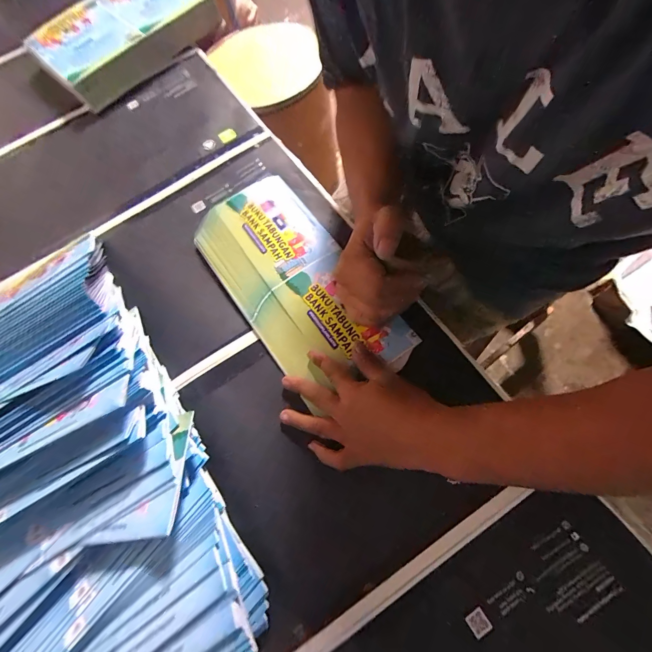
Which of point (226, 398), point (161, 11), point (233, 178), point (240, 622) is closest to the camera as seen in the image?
point (240, 622)

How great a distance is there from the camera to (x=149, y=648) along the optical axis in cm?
25.3

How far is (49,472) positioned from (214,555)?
0.17 meters

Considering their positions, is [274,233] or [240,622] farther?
[274,233]

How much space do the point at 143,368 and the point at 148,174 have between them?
0.36 m

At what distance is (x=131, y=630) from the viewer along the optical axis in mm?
261

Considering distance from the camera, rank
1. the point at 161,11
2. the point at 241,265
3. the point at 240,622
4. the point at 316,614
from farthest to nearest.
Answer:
the point at 161,11, the point at 241,265, the point at 316,614, the point at 240,622

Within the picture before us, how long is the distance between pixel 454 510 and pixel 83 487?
35.2cm

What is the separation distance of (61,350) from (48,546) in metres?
0.18

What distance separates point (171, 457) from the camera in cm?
30.2

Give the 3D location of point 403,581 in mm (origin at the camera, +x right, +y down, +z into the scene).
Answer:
(68, 225, 281)

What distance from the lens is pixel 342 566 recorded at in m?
0.30

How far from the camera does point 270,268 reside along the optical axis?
0.40 meters

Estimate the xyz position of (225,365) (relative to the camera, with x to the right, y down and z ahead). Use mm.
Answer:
(-119, 47, 375)

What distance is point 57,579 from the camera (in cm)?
28.2

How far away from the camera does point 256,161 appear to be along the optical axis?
47.7cm

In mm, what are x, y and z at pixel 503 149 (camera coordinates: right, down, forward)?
(134, -133, 241)

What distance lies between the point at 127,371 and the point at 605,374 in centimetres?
132.3

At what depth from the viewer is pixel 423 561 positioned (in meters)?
0.29

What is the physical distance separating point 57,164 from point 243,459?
75.3cm

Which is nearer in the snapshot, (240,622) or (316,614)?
(240,622)

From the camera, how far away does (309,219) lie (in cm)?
42.6

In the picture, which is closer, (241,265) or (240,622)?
(240,622)
